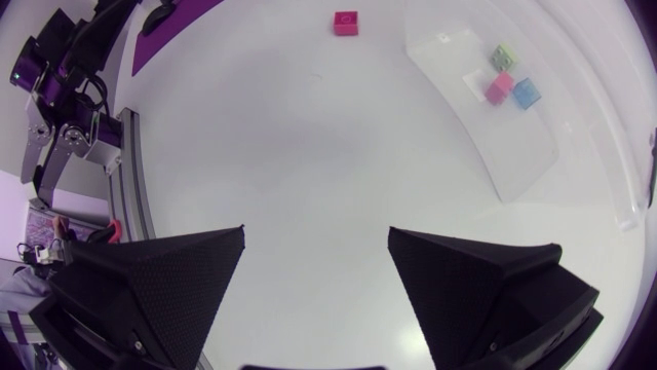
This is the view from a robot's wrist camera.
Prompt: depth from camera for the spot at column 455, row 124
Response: Approximately 22.7 centimetres.

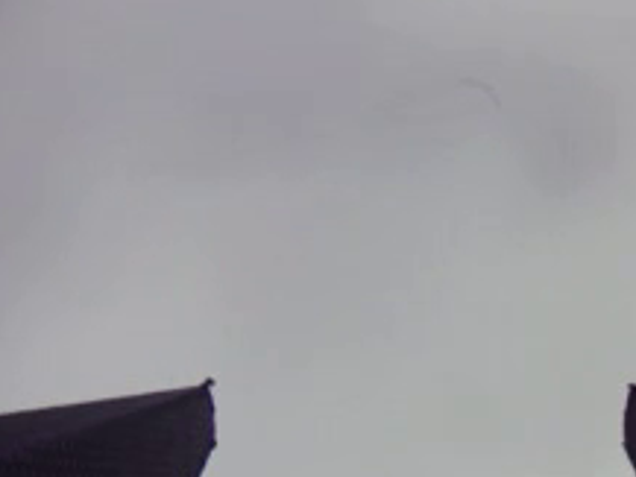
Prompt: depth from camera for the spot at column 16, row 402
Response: Approximately 28.8 centimetres.

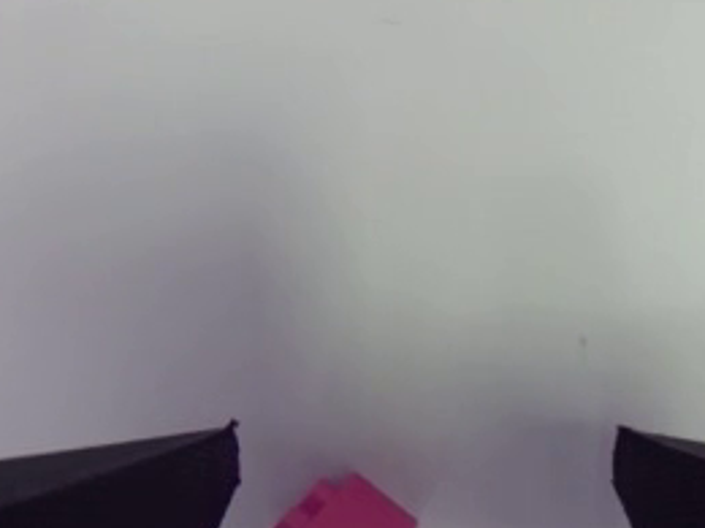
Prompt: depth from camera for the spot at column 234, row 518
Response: Approximately 15.0 centimetres.

